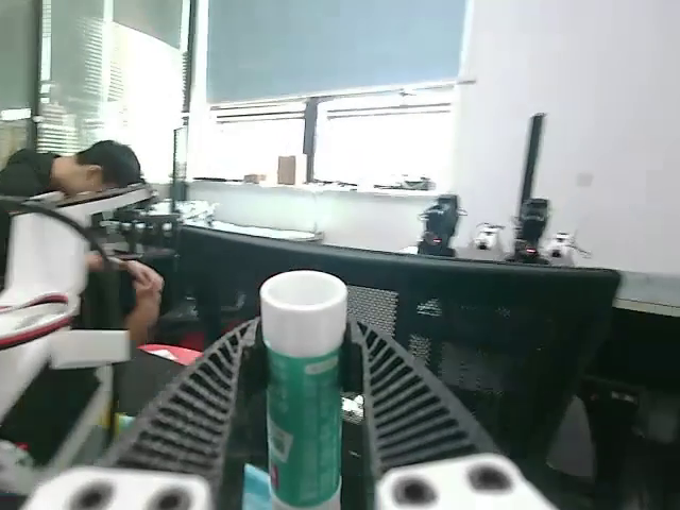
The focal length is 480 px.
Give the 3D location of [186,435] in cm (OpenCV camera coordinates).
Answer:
(-3.0, 3.3, 8.8)

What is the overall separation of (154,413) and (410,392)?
0.05 meters

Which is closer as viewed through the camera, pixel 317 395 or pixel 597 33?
pixel 317 395

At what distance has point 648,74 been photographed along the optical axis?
1833 millimetres

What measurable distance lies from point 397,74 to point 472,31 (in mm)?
401

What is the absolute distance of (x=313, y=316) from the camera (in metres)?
0.12

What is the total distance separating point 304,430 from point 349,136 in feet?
8.59

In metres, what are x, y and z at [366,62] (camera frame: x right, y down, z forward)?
(0.086, -1.004, 2.492)

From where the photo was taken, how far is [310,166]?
278.8 centimetres

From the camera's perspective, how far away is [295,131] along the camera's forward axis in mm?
2836

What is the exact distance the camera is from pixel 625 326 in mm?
1252

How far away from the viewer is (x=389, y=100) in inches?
97.60

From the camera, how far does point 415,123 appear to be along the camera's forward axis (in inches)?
95.30

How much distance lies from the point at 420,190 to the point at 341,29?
0.97 meters

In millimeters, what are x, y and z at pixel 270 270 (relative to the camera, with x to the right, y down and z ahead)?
(-88, 17, 533)

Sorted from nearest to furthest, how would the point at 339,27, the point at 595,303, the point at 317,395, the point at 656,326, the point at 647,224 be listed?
the point at 317,395
the point at 595,303
the point at 656,326
the point at 647,224
the point at 339,27

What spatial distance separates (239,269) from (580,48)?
196.1 cm

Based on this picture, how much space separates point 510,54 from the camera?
2.11m

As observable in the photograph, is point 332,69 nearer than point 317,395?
No

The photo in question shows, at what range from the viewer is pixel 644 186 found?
1.87 m

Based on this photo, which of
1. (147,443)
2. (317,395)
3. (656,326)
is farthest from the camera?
(656,326)

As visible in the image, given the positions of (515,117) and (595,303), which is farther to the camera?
(515,117)

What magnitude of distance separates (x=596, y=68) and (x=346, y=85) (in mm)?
1208
